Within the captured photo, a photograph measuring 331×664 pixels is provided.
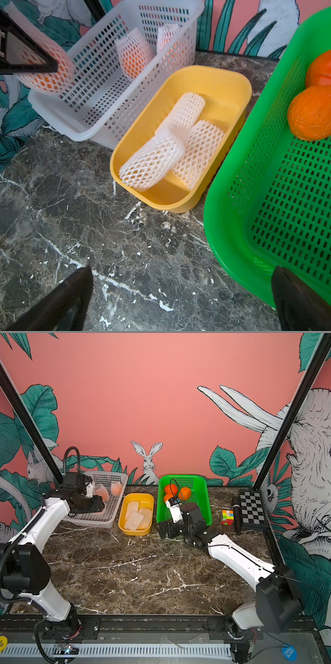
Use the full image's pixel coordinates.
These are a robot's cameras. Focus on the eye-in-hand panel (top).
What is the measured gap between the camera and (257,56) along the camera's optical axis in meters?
0.42

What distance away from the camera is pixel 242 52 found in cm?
43.7

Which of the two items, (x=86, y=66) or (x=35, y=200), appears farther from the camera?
(x=86, y=66)

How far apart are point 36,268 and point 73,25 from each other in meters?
0.62

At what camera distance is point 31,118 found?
598 mm

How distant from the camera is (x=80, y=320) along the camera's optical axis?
8.6 centimetres

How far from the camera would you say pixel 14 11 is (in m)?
0.25

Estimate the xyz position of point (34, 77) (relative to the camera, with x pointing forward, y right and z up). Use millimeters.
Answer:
(284, -185, 117)

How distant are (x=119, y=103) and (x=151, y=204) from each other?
16.4cm

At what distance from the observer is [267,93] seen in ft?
0.73

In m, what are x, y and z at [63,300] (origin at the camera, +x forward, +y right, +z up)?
(0.075, -0.039, -0.049)

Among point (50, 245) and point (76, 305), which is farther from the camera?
point (50, 245)

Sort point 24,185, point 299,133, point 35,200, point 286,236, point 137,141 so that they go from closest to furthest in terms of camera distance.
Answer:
point 286,236
point 299,133
point 137,141
point 35,200
point 24,185

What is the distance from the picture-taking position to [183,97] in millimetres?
350

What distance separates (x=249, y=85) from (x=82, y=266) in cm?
38.8

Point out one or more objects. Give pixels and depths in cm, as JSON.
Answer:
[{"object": "netted orange", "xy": [46, 80], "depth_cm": 29.6}]

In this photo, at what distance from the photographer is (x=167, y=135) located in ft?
0.90

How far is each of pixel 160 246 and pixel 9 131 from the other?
0.56 metres
